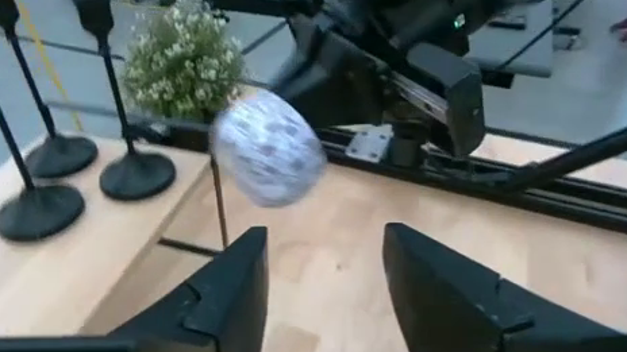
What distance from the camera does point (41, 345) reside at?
0.113 ft

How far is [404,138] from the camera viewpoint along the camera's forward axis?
2.096ft

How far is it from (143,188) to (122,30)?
3.743 m

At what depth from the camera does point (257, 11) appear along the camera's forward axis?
0.944 meters

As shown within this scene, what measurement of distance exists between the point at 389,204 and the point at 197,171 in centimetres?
29.5

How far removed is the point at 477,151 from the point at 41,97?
23.88 inches

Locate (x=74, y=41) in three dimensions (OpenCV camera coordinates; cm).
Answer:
(-192.8, -109.2, 335.9)

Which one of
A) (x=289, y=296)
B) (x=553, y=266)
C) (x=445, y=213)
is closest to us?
(x=289, y=296)

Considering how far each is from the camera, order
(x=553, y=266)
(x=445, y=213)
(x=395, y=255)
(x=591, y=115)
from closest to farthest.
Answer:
(x=395, y=255)
(x=553, y=266)
(x=445, y=213)
(x=591, y=115)

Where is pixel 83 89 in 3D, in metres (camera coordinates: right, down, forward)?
(-1.487, -0.557, 2.697)

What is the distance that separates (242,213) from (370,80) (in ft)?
1.224

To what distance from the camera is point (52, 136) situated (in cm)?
39.7

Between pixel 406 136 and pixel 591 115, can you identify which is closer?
pixel 406 136

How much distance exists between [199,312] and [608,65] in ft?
11.997

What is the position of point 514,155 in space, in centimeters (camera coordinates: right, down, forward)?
(31.3, -3.2, 70.7)

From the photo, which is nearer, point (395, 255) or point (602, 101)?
point (395, 255)

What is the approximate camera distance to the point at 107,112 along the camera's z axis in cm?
241.8

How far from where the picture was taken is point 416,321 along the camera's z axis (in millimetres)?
89

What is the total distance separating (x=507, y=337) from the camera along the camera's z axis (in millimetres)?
60

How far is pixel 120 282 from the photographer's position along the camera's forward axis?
30.8 cm

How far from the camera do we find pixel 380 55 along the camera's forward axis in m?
0.256

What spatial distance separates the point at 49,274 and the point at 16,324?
0.135 feet
